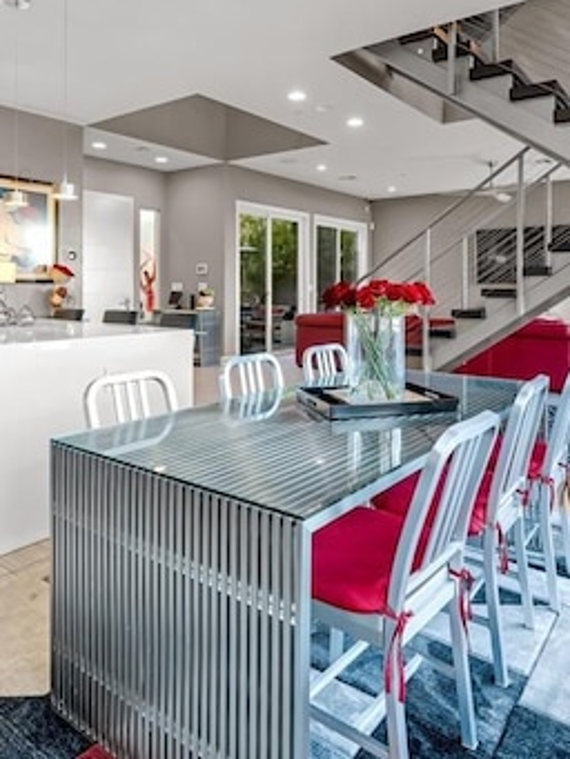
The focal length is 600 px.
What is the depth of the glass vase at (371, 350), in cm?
211.5
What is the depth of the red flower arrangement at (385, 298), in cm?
208.0
